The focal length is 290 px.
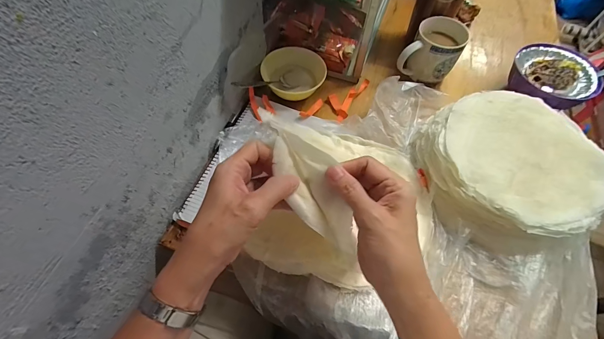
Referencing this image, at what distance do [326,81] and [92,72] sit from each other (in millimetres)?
414

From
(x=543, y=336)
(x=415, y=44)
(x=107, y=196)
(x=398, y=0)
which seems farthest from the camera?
(x=398, y=0)

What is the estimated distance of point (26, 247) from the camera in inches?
9.03

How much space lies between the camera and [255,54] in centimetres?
50.5

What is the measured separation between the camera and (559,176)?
0.395 metres

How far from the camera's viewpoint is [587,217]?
1.207ft

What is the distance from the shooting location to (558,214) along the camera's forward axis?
1.219ft

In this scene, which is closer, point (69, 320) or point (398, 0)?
point (69, 320)

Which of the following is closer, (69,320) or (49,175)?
(49,175)

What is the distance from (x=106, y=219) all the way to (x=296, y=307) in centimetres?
24.0

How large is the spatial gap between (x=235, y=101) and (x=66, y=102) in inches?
11.58

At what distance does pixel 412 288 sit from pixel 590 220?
0.968 feet

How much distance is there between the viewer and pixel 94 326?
1.112 feet

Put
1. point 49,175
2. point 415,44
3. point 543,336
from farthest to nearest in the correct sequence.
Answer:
point 415,44 → point 543,336 → point 49,175

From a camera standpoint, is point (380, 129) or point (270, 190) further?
point (380, 129)

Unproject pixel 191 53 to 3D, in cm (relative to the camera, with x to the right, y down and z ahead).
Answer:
(-13.1, -13.9, 35.1)

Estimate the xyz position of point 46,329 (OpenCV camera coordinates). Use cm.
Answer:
(-23.8, 15.0, 27.5)

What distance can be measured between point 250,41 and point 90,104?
11.77 inches

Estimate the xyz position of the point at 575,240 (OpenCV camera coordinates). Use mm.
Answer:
(364, 95, 391)

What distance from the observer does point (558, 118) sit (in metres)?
0.451

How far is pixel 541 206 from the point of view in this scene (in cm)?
37.7

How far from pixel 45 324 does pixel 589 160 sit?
2.178 ft

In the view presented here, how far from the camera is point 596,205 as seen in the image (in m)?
0.372
